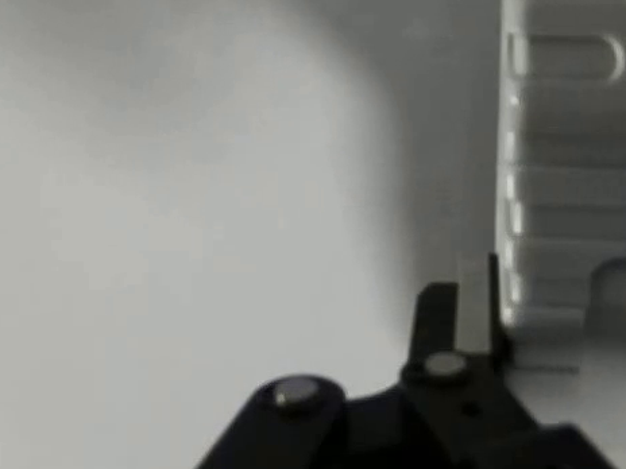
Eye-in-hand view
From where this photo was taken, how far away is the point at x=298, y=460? about 10.9 centimeters
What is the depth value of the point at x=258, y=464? about 10.8 centimeters
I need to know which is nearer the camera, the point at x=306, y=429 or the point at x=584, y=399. the point at x=306, y=429
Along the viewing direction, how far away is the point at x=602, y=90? about 12.4 centimeters
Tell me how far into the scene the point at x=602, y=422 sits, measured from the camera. about 13.7 centimeters
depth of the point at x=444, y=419 about 11.3 centimeters
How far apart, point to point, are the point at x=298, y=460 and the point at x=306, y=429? about 0.7 centimeters
